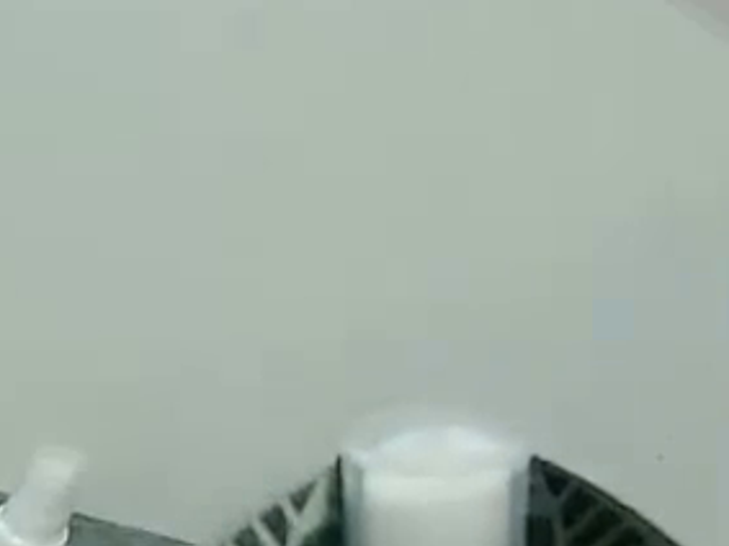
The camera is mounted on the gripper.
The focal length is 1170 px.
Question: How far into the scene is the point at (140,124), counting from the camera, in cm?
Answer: It's roughly 57.8 centimeters from the lens.

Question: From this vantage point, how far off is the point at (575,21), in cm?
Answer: I'd say 54.2 centimeters.

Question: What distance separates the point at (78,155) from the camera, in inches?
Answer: Close to 23.0 inches.

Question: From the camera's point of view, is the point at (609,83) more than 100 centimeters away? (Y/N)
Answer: N

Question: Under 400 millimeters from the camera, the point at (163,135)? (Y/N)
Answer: N

